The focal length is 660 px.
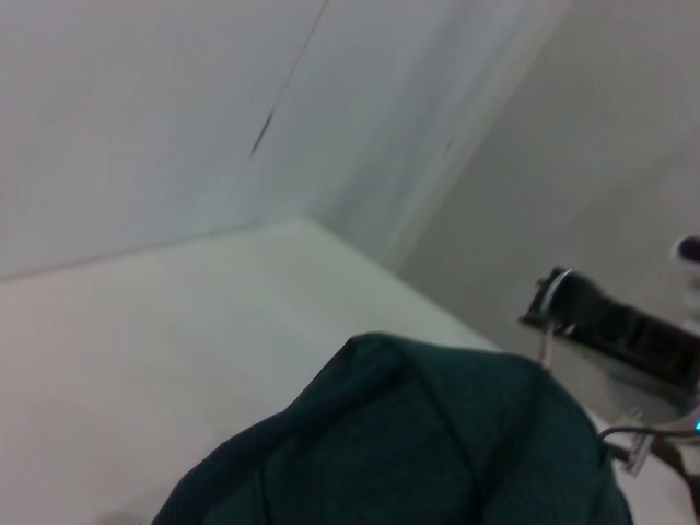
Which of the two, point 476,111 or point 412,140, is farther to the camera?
point 476,111

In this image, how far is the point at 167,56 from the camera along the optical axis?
1.484ft

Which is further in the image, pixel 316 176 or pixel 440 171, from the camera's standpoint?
pixel 440 171

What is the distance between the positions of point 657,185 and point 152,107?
1272mm

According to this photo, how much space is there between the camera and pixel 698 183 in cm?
142.2

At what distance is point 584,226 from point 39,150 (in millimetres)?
1332

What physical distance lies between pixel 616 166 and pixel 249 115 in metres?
1.12

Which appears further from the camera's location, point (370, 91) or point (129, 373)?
point (370, 91)

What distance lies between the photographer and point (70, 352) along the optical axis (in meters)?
0.44

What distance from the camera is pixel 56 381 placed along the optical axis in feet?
1.35

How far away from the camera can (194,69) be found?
0.48m

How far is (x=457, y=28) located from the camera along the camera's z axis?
36.13 inches

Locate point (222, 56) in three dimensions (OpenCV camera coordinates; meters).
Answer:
(-0.090, -0.158, 0.503)

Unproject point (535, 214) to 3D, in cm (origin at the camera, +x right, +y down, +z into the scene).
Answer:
(45.0, -11.9, 156.6)

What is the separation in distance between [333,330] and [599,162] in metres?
1.06

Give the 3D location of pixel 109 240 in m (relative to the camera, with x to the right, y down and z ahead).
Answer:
(-0.187, -0.021, 0.537)

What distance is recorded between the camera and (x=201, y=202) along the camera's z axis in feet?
2.05

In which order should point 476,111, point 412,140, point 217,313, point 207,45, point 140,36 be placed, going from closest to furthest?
1. point 140,36
2. point 207,45
3. point 217,313
4. point 412,140
5. point 476,111

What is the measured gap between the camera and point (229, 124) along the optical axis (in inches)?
22.56

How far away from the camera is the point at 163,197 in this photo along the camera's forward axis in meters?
0.56

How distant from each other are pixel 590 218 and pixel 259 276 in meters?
1.07

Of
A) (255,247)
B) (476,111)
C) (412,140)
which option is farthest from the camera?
(476,111)

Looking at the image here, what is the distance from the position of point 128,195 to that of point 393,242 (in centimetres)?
98.7
